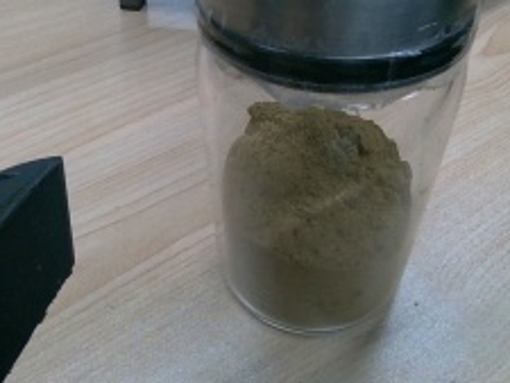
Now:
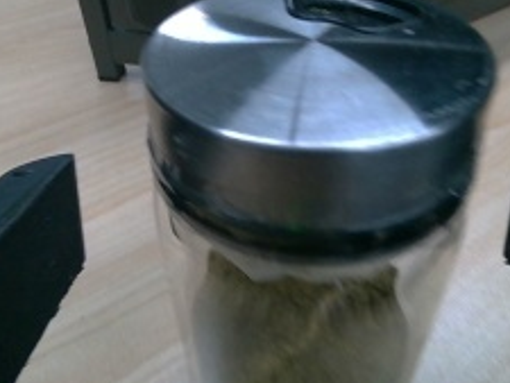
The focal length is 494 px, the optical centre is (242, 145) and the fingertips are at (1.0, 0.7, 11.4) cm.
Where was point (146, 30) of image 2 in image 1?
out of view
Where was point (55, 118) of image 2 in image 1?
[81, 42]
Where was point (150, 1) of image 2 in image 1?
out of view
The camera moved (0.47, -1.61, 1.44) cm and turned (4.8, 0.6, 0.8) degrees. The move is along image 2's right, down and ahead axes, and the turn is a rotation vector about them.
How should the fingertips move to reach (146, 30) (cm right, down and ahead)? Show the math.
In image 1: out of view, so can't triangulate
Depth by eye ≈ 22.3 cm
Right of the camera = (x − centre x) × depth ÷ focal length = (146 − 242) × 22.3 ÷ 494 = -4.3 cm
Down from the camera = (y − centre y) × depth ÷ focal length = (30 − 145) × 22.3 ÷ 494 = -5.2 cm
From the fingertips = (right, down, depth) − fingertips = (-4.3, -5.2, 22.3) − (1.0, 0.7, 11.4) = (-5.3, -5.9, 10.9) cm
If I closed now, would that point be between the fingertips? no
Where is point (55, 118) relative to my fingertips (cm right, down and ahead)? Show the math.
In image 1: (81, 42)
Lens distortion: small
Corrected for the turn = (81, 42) rotated by (-4.8, -0.6, -0.8) degrees = (76, 87)
Disparity in y = 87 − 118 = -31 px
Pixels from centre = 87 − 145 = -58 px
Depth = (focal length × move down − pixels from centre × move ahead) ÷ disparity = (494 × (-1.61) − (-58) × 1.44) ÷ (-31) = (-795.34 − (-83.52)) ÷ (-31) = -711.82 ÷ (-31) = 23.0 cm
Right of the camera = (x − centre x) × depth ÷ focal length = (55 − 242) × 23.0 ÷ 494 = -8.7 cm
Down from the camera = (y − centre y) × depth ÷ focal length = (118 − 145) × 23.0 ÷ 494 = -1.3 cm
From the fingertips = (right, down, depth) − fingertips = (-8.7, -1.3, 23.0) − (1.0, 0.7, 11.4) = (-9.7, -2.0, 11.6) cm
If I closed now, would that point be between the fingertips? no
